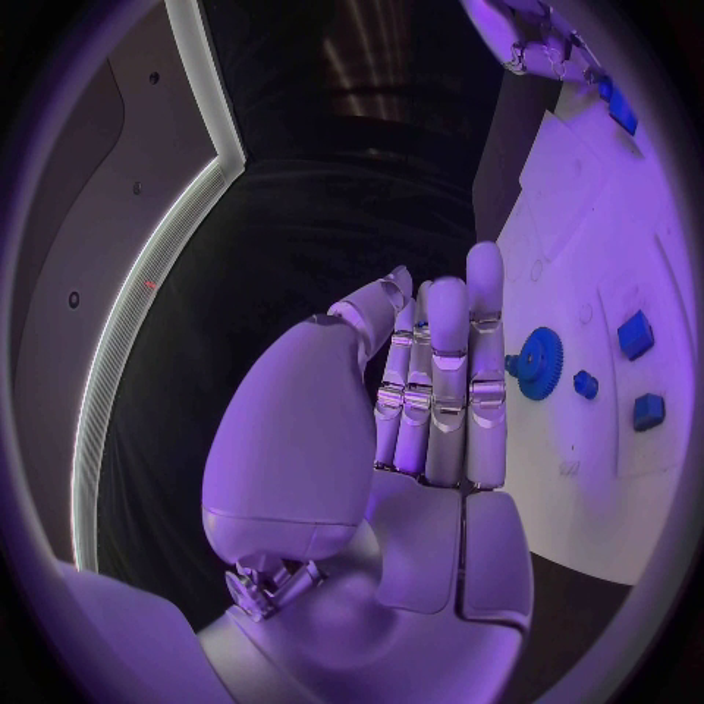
Operator: At what distance from the camera does the spot at (238, 216) appear? Tell me briefly.
Robot: Estimated at 87.2 cm.
Operator: At what distance from the camera does the spot at (521, 317) appear? Tell me briefly.
Robot: Estimated at 21.7 cm.
Operator: At what distance from the camera does the spot at (231, 201) appear? Tell me briefly.
Robot: Estimated at 93.3 cm.
